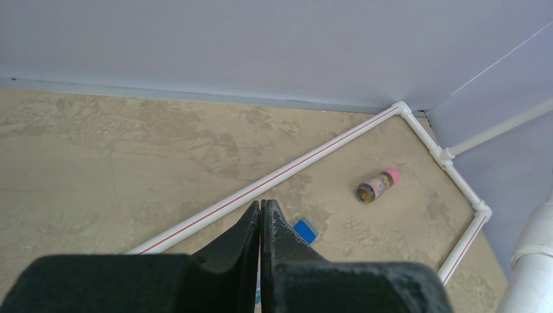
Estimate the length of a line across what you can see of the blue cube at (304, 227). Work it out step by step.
Actual span ≈ 4.6 cm
Edge pixels: (298, 221), (315, 238)
Apparent span = √((315 − 298)² + (238 − 221)²) = 24 px
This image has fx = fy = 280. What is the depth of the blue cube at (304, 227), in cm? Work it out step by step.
Distance = focal length × actual span / apparent span = 280 × 4.6 / 24 = 53.7 cm
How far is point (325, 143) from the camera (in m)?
0.644
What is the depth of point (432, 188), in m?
0.753
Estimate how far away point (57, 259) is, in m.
0.032
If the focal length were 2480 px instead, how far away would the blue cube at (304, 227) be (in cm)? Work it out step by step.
Distance = focal length × actual span / apparent span = 2480 × 4.6 / 24 = 475.3 cm
